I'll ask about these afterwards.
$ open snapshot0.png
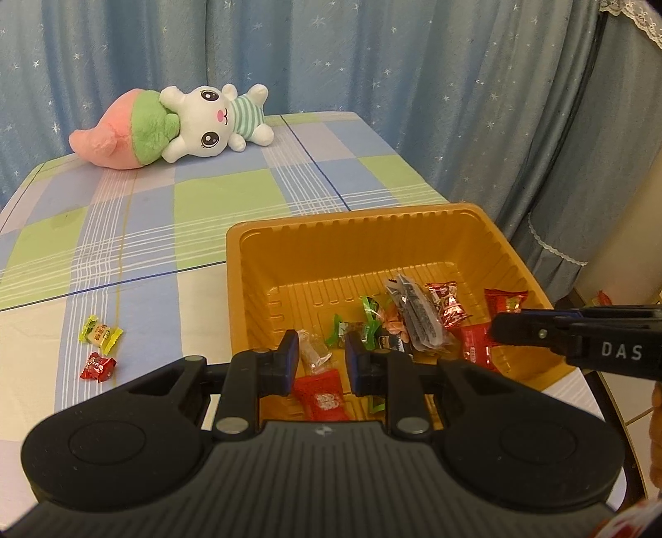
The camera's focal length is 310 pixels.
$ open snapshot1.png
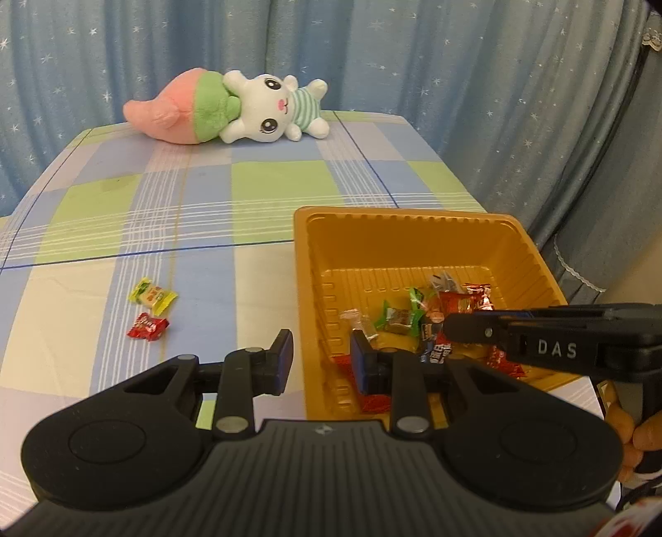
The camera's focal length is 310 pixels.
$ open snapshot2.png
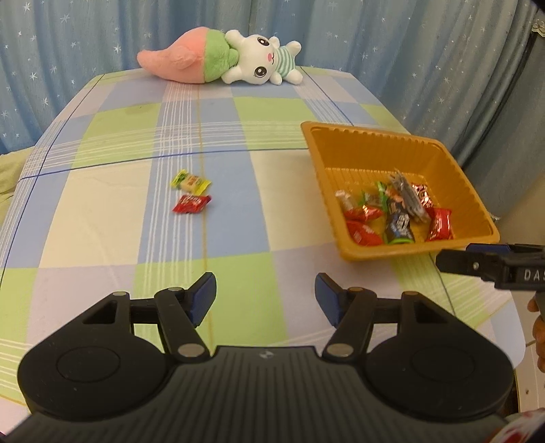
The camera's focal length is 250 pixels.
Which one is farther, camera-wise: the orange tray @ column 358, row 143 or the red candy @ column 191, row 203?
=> The orange tray sits farther back.
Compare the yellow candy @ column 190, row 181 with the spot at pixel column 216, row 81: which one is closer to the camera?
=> Pretty sure it's the yellow candy @ column 190, row 181.
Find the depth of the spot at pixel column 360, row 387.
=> I'd say 4.6 cm.
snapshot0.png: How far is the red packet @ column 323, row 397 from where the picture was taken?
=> Close to 20.5 cm.
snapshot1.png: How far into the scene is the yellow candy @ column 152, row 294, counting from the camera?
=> Roughly 27.4 cm from the viewpoint.
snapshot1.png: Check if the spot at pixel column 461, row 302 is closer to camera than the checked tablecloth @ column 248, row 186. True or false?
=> True
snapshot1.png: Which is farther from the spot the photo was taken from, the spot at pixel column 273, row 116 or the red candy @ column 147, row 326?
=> It would be the spot at pixel column 273, row 116.
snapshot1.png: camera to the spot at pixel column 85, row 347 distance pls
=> It's about 23.2 cm away.
